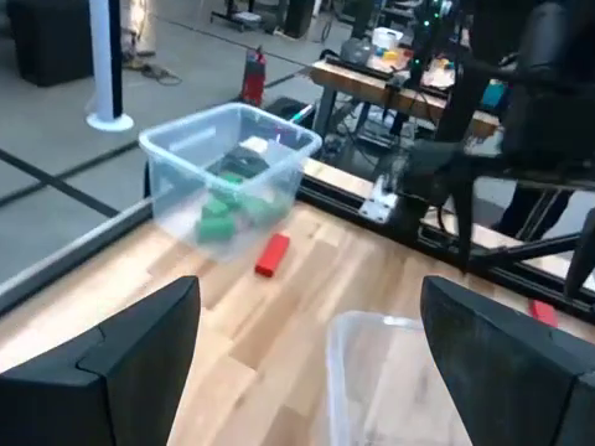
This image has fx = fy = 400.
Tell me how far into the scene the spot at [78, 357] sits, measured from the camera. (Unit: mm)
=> 61
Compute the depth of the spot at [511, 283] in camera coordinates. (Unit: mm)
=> 688
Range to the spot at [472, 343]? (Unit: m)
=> 0.084
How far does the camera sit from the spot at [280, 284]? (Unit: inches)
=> 23.0
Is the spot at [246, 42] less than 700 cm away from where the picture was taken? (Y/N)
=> Y
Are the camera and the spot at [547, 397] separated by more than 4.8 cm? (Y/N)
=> Y
